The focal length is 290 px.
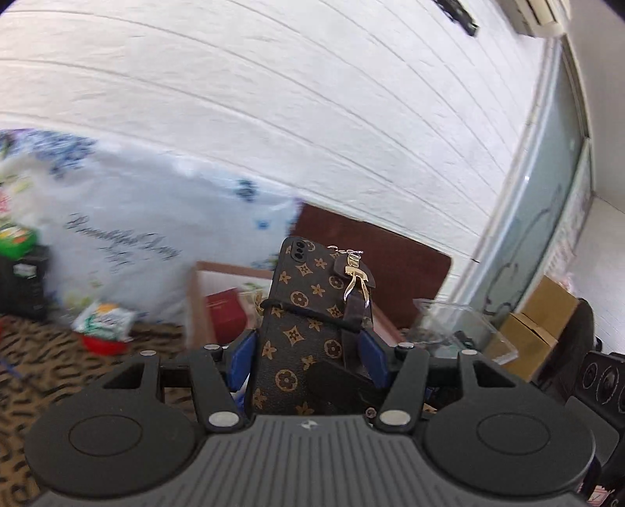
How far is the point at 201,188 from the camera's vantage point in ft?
1.159

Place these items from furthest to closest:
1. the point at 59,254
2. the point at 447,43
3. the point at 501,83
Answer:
1. the point at 501,83
2. the point at 447,43
3. the point at 59,254

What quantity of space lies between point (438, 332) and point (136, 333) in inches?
20.91

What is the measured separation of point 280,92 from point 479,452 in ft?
1.432

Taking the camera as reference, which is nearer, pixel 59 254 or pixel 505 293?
pixel 59 254

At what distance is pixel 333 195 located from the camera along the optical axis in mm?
494

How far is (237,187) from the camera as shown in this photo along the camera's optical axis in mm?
377

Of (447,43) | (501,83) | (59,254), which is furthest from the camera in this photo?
(501,83)

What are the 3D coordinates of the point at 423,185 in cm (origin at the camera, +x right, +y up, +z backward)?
(25.3, 17.5, -58.6)

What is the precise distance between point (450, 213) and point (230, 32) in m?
0.642

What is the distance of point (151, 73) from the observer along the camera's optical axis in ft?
0.885

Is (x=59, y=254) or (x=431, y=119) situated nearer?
(x=59, y=254)

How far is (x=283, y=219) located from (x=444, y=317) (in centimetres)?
50.7

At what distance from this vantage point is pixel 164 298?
0.401 metres

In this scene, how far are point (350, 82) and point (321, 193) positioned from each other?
196mm

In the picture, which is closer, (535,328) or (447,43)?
(447,43)

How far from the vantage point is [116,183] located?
11.69 inches

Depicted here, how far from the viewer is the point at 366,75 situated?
40.4 centimetres

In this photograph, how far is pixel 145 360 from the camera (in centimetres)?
8.4

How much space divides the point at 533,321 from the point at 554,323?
5.43 inches

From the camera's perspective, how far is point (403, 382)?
76mm

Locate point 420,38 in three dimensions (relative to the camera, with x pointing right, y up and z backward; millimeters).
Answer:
(216, 437, -401)

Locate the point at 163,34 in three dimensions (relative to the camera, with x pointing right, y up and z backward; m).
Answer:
(-0.184, 0.293, -0.247)
